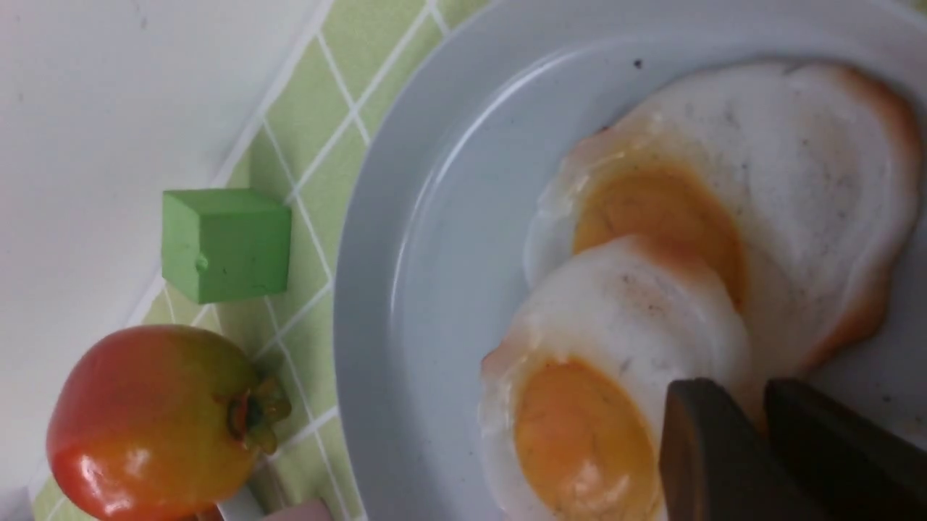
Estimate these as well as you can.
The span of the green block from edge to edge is 4.8 centimetres.
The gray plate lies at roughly 19.7 centimetres from the camera.
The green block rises 3.5 centimetres from the table.
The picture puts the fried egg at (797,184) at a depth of 11.6 centimetres.
